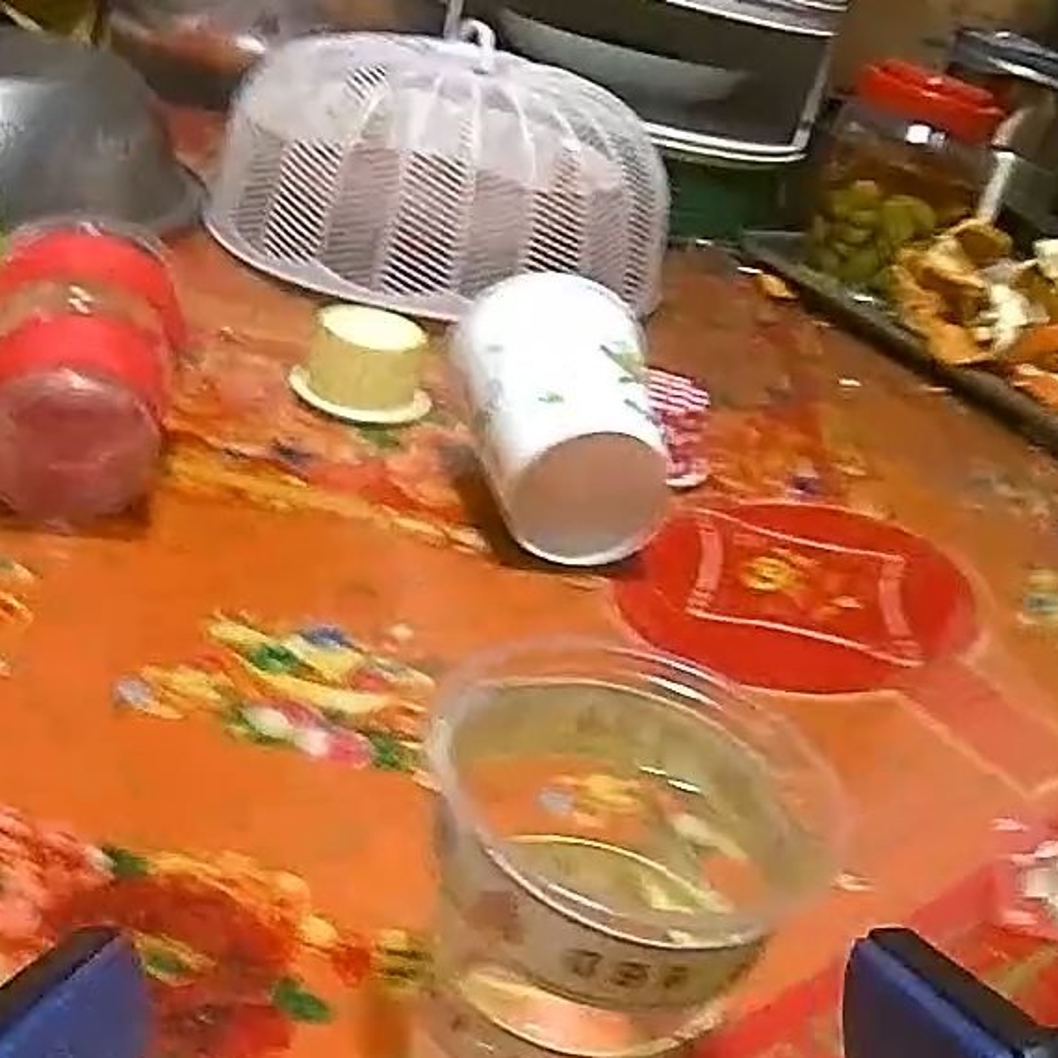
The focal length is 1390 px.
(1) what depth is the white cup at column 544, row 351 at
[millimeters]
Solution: 430 mm
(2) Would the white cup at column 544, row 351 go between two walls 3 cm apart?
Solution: no
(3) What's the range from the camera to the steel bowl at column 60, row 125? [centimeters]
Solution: 58.6 cm
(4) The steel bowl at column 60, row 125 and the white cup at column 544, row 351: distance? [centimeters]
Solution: 30.2 cm
